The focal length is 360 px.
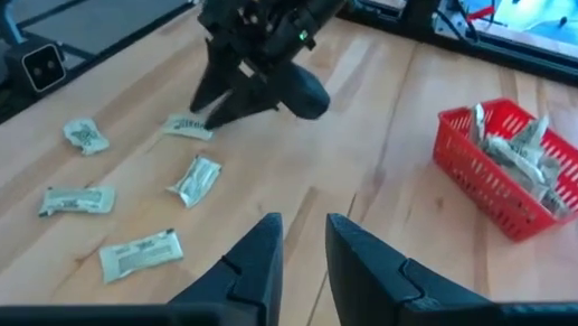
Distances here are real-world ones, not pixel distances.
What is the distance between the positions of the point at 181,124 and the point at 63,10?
8.348 ft

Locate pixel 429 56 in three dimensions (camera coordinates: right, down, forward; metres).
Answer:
(0.232, -0.175, 0.610)

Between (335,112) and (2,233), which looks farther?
(335,112)

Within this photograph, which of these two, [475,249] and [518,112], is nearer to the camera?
[475,249]

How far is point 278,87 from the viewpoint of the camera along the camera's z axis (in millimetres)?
322

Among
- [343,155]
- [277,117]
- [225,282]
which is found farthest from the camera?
[277,117]

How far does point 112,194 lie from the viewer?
0.318m

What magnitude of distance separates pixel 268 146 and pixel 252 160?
0.030m

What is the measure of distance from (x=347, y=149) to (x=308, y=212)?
10.5 centimetres

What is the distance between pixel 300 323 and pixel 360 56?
43.4 centimetres

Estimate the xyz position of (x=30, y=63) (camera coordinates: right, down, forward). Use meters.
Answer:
(-0.273, -0.105, 0.375)

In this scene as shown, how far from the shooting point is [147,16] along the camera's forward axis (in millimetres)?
2411

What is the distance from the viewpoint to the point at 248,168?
1.215 feet

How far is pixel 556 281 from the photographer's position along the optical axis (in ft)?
1.067

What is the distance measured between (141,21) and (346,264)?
263.3cm

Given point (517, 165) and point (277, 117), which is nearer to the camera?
point (517, 165)

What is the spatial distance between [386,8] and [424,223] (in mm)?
471

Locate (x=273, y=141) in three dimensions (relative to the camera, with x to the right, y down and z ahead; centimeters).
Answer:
(-1.8, -2.3, 40.5)

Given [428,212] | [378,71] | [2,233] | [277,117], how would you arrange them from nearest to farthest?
[2,233]
[428,212]
[277,117]
[378,71]

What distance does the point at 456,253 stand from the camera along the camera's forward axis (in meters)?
0.332

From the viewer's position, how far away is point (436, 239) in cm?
34.1

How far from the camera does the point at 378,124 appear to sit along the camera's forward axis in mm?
455

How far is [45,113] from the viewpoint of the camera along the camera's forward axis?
0.386 m
